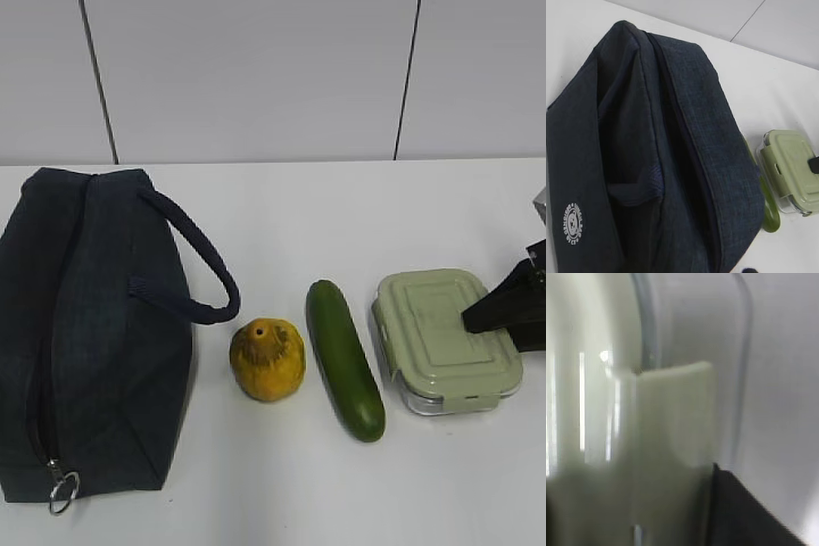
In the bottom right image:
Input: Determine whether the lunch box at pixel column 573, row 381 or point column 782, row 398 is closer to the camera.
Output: lunch box at pixel column 573, row 381
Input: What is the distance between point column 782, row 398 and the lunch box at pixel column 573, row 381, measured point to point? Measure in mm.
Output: 69
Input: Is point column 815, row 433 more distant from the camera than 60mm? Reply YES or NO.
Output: YES
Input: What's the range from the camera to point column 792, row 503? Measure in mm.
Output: 139
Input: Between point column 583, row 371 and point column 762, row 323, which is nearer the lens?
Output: point column 583, row 371
